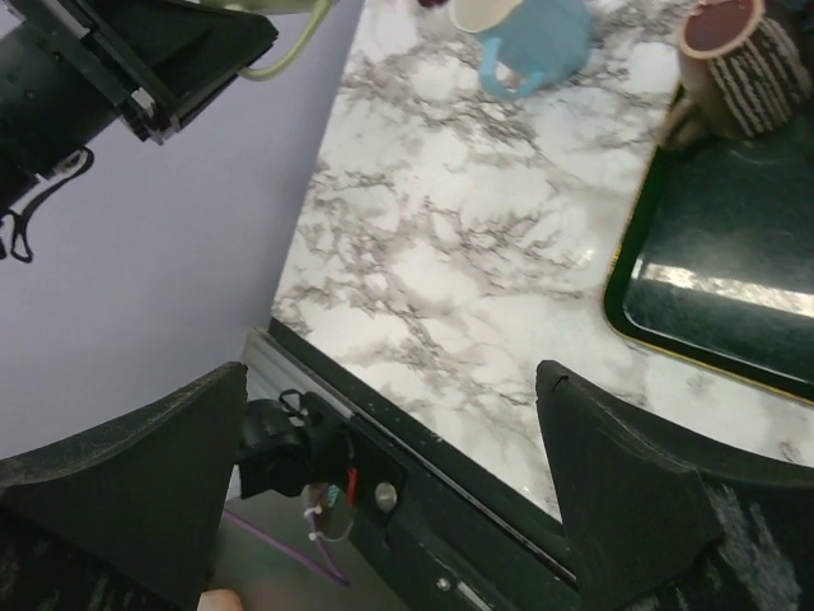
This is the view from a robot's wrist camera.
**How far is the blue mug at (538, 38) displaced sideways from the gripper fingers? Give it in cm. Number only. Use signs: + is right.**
10.7

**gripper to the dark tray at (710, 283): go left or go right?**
right

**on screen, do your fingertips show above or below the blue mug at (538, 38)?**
below

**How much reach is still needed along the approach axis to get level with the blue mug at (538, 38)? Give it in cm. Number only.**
32.3

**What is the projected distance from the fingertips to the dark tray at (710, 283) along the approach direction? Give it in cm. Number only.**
14.6

